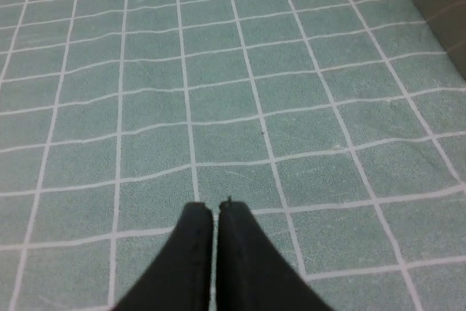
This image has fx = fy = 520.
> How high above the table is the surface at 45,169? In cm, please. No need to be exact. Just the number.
0
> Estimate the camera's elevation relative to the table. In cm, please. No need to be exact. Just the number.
23
